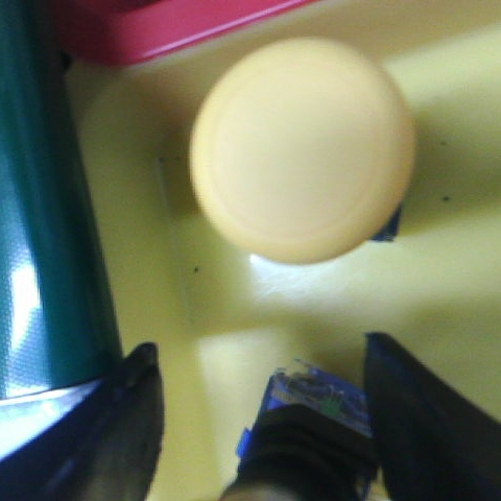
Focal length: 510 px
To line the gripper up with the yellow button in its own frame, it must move 6 cm up.
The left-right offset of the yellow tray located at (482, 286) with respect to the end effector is 6 cm right.
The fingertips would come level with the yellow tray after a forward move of 4 cm.
